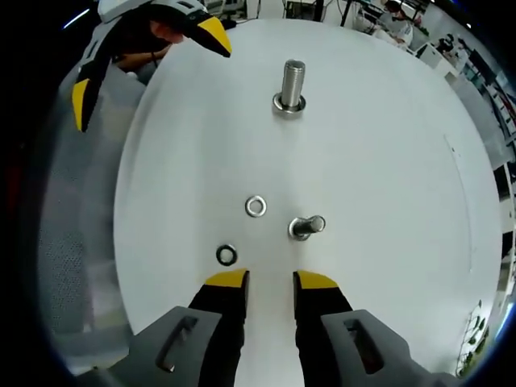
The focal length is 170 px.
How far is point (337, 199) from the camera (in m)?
0.152
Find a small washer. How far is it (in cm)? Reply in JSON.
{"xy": [255, 199], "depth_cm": 15.2}
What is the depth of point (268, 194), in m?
0.154
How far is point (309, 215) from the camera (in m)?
0.148
